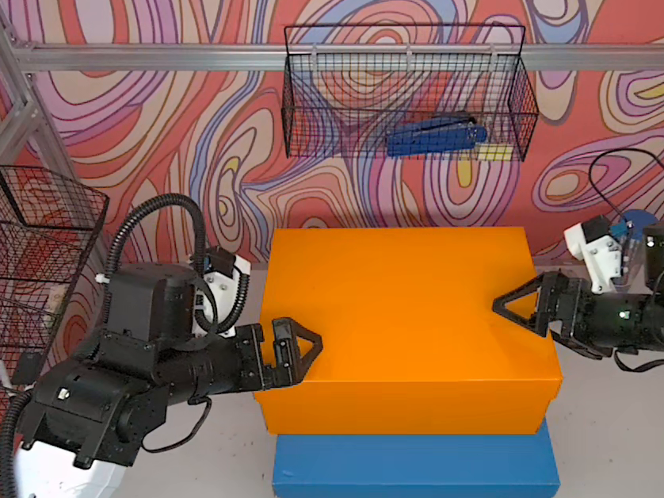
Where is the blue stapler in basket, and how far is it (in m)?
(465, 134), 0.879 m
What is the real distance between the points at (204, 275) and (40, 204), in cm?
59.5
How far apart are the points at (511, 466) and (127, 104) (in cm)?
84.3
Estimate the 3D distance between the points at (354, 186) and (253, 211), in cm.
21.0
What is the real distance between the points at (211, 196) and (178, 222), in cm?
9.9
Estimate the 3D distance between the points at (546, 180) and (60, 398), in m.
0.959
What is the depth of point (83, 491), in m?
0.403
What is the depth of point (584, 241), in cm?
63.4
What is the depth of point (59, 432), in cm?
42.4
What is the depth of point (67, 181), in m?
0.847
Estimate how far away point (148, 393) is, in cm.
44.3
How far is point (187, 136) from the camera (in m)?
1.042
